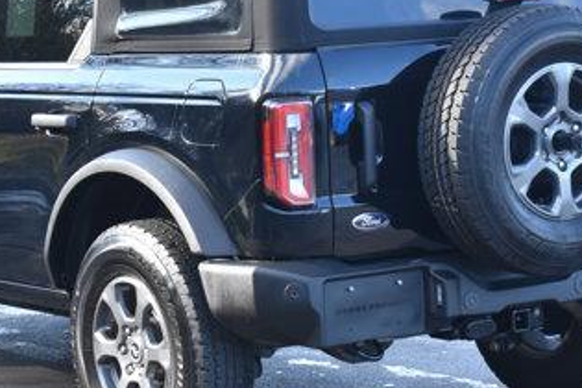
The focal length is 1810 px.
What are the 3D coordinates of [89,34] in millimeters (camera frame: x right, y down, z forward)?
(-673, -535, 6025)

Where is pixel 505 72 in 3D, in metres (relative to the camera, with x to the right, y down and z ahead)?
(0.60, -0.34, 5.13)

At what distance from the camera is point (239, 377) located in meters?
5.44

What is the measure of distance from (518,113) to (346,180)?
528mm

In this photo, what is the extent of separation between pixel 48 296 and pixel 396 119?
1569 millimetres

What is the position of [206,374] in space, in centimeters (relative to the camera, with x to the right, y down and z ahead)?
(-25, 53, 536)

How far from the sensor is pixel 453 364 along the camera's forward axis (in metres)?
7.29

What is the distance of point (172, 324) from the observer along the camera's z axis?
542 cm

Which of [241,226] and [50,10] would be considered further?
[50,10]

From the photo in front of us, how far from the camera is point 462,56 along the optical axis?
5.20 m

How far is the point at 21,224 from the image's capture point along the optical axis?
6.22 m

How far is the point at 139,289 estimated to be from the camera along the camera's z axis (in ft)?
18.4

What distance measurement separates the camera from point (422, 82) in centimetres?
538

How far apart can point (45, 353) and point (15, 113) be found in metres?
1.74

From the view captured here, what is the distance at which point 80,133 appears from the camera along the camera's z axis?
587cm

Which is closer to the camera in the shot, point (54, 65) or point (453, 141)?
point (453, 141)

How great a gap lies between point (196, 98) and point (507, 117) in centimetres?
92

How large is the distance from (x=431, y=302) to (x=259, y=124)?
2.38 ft

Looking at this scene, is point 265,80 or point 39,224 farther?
point 39,224

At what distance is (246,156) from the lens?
5.22m

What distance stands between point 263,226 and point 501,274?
0.76 m
